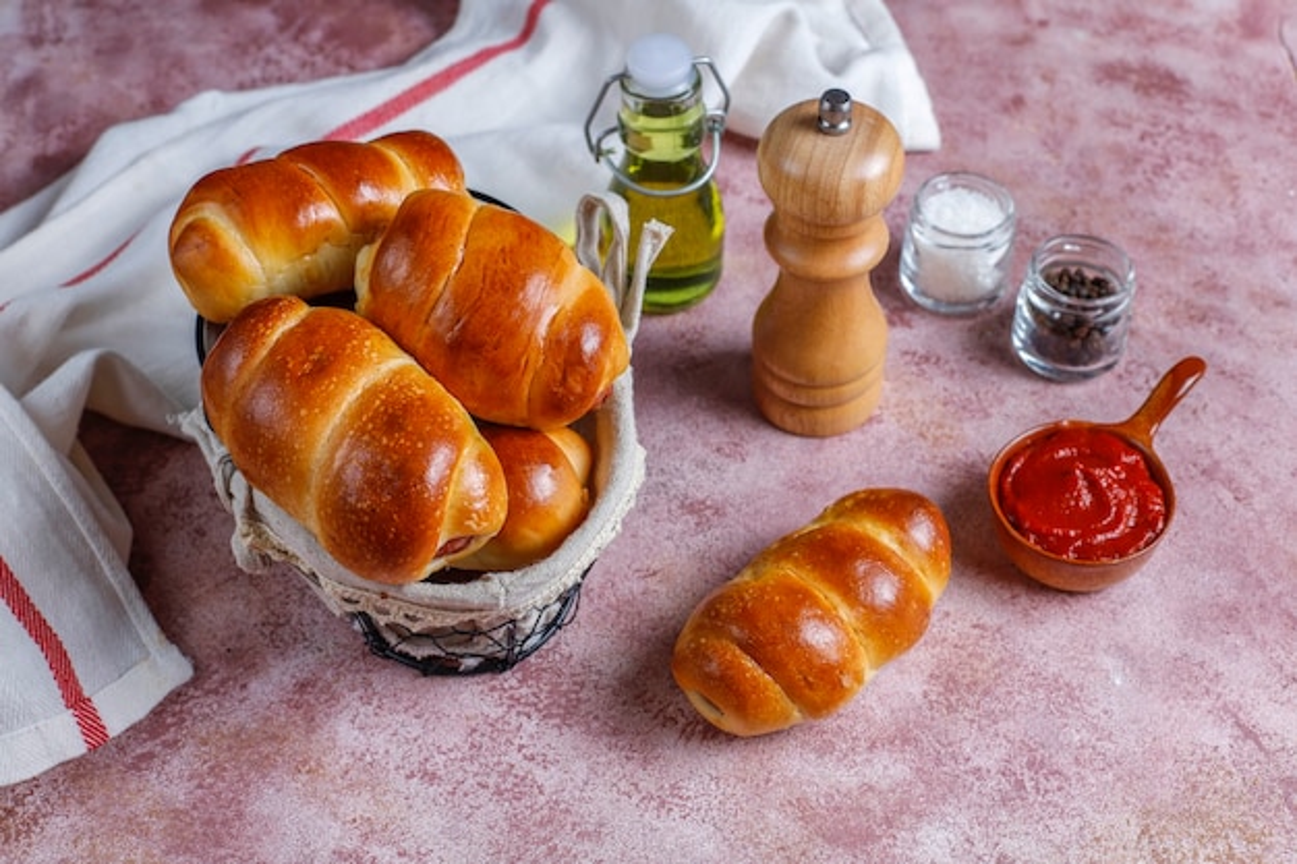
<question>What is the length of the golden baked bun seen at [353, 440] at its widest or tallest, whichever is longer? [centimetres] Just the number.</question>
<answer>12</answer>
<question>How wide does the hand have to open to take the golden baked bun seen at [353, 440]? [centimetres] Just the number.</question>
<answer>7</answer>
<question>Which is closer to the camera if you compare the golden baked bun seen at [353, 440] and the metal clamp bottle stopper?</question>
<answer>golden baked bun</answer>
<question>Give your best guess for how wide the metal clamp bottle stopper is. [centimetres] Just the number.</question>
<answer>6</answer>
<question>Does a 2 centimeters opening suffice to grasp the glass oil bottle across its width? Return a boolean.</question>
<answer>false</answer>
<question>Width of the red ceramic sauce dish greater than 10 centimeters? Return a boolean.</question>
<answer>false</answer>
